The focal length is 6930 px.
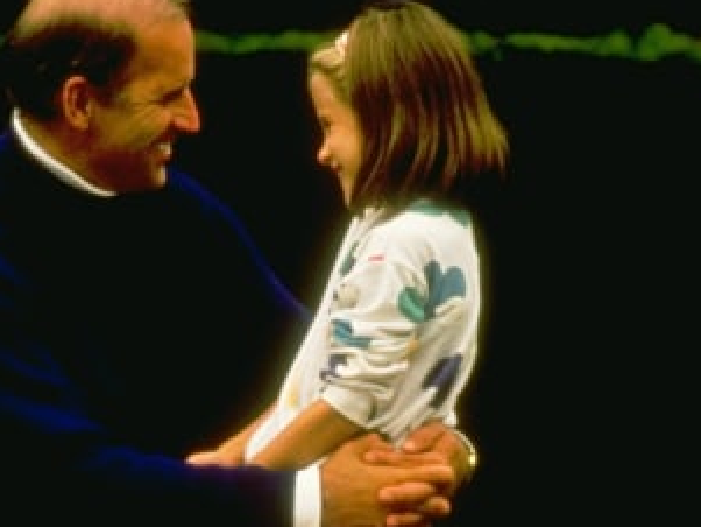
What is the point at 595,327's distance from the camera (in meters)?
21.0

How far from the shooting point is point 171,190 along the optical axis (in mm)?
11496

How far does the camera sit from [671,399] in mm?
21404

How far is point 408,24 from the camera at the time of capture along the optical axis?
1056cm

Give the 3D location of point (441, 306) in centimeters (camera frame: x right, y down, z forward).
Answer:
(14, 7, 1047)

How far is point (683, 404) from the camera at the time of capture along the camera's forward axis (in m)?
21.5

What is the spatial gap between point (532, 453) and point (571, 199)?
0.82m

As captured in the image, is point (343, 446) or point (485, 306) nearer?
point (343, 446)

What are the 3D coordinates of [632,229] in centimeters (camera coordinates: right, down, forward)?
(85, -10, 2094)

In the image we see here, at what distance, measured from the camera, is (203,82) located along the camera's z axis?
19.5 meters

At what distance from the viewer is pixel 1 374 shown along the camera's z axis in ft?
35.3

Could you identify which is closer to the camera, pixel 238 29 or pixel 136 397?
pixel 136 397

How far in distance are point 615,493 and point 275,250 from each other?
2.04m

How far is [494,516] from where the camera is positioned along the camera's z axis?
20896 mm

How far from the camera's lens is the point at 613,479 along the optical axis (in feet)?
69.7

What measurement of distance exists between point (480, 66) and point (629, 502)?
2004 mm

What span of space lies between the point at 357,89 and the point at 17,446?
0.77m

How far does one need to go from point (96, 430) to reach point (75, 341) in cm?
37

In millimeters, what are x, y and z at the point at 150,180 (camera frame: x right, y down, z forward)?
(-323, -133, 11199)

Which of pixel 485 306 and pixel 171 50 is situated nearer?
pixel 171 50

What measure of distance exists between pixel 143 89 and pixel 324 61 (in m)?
0.43
